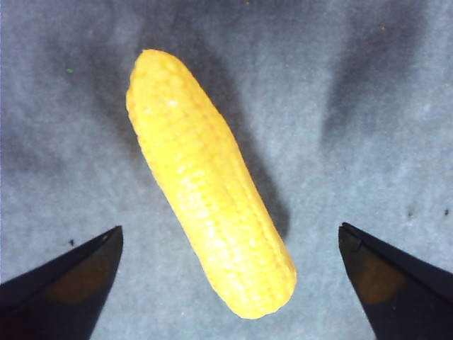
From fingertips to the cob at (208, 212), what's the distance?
13 millimeters.
